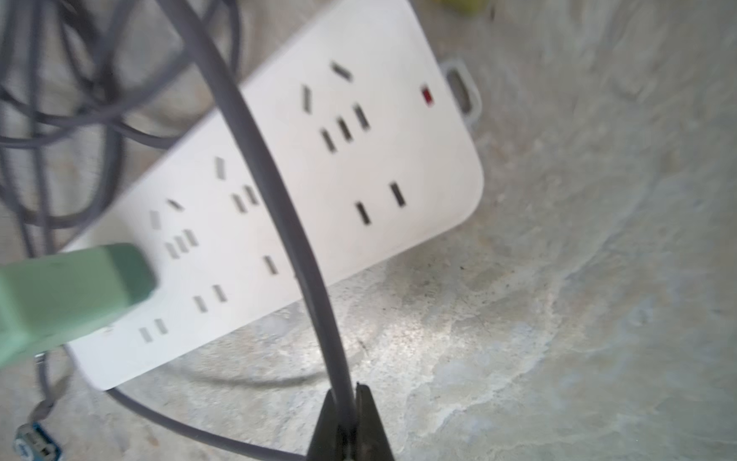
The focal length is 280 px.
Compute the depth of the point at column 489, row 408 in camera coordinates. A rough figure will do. 131 mm
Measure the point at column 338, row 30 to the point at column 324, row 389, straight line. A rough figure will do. 150 mm
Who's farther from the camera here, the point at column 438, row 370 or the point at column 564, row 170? the point at column 438, row 370
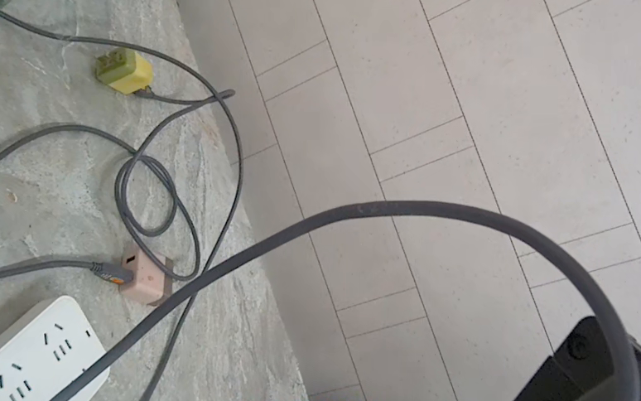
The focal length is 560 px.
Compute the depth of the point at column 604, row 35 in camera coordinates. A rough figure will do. 617 mm
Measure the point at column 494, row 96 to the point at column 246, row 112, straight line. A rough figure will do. 337 mm
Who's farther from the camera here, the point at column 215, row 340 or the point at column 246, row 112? the point at column 246, row 112
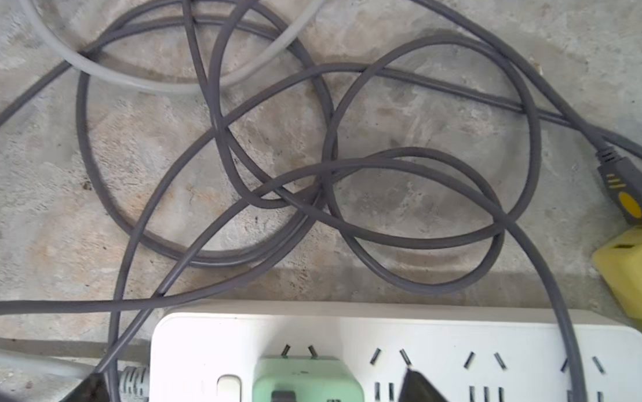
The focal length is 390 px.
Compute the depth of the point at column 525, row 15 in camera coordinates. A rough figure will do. 245 mm
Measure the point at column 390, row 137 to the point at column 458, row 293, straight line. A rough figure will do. 86 mm
